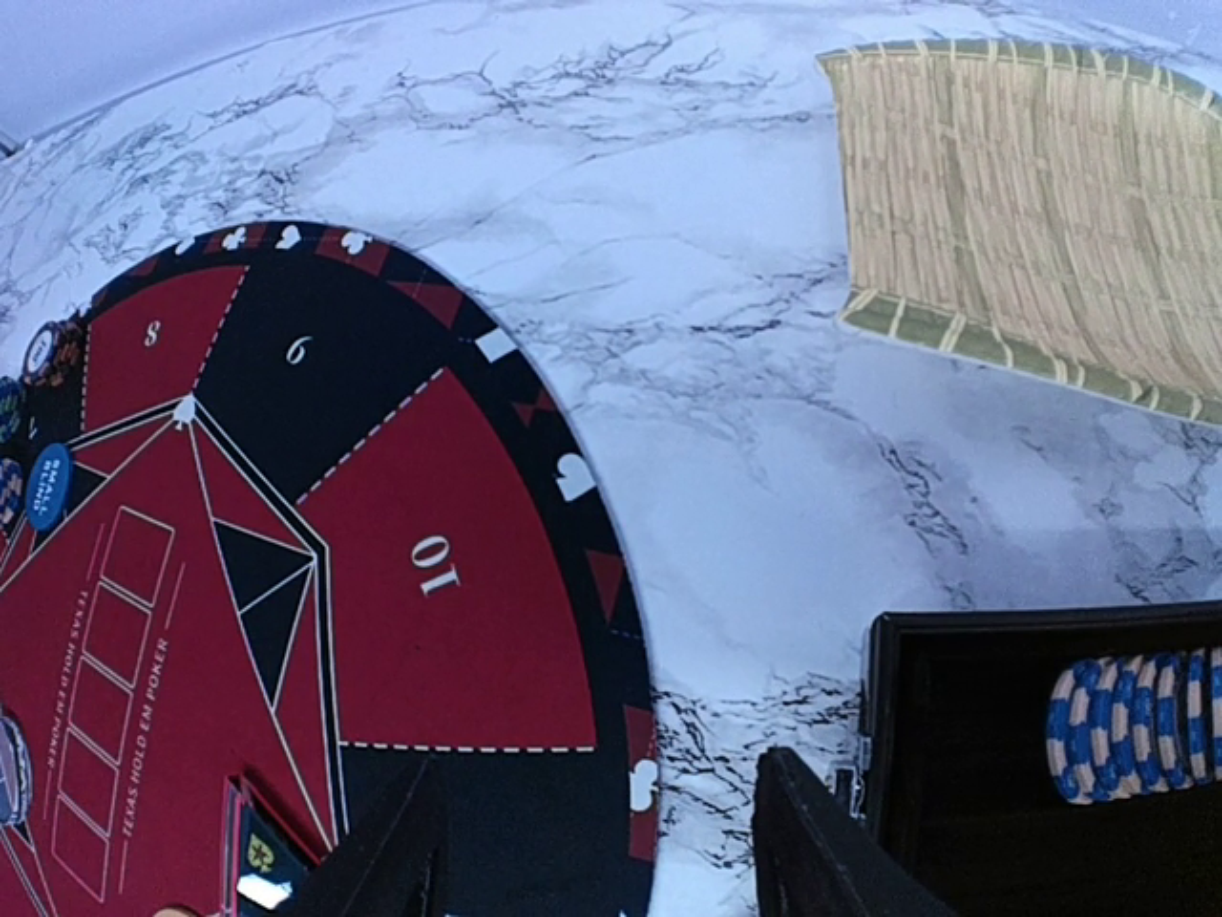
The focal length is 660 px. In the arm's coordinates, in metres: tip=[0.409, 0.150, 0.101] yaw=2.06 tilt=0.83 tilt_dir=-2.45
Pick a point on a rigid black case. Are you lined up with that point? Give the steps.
Rigid black case: pixel (991, 765)
Where the gripper would land if lowered straight down: (668, 740)
Gap right in the image ≈ 0.086 m
Gap up in the image ≈ -0.012 m
Image right, in the arm's axes = (cos(yaw), sin(yaw)) = (cos(2.06), sin(2.06)) = (-0.470, 0.883)
Image up, in the arm's axes = (-sin(yaw), cos(yaw)) = (-0.883, -0.470)
Move = gap right · image right + gap up · image up = 0.086 · (-0.470, 0.883) + (-0.012) · (-0.883, -0.470) = (-0.030, 0.082) m
Goal = tip + move = (0.409, 0.150) + (-0.030, 0.082) = (0.379, 0.232) m
Length of the move = √((-0.030)² + 0.082²) = 0.087 m
Lined up (within 0.02 m)? 0.087 ≥ 0.02, so no
